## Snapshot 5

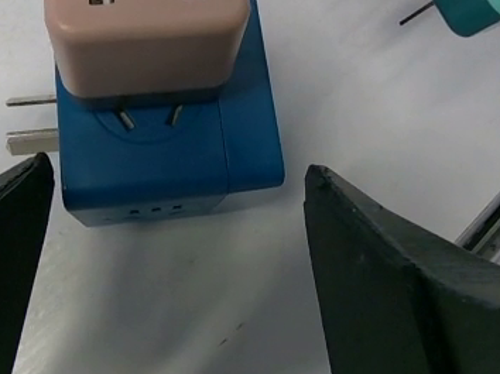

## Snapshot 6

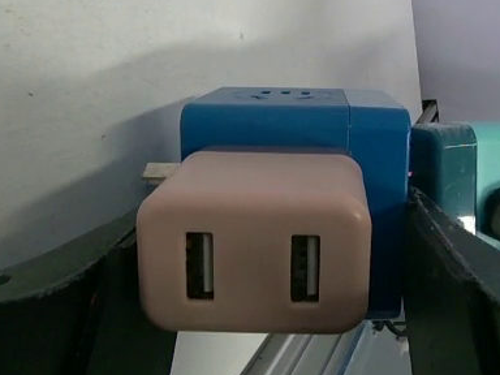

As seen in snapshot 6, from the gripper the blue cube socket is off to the right.
